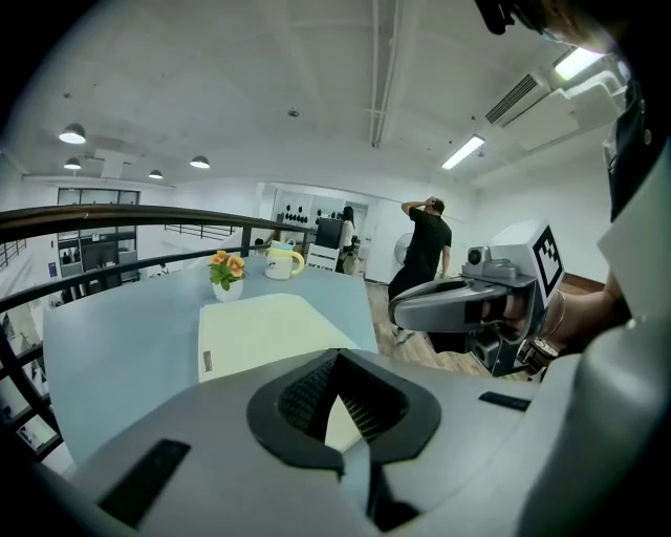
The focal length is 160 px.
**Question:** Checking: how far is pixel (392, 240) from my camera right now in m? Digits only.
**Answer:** 3.8

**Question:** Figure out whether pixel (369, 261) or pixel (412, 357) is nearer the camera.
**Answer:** pixel (412, 357)

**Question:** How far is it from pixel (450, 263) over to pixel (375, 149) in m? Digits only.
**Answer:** 3.4

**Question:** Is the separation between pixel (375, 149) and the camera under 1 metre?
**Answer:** Nope.

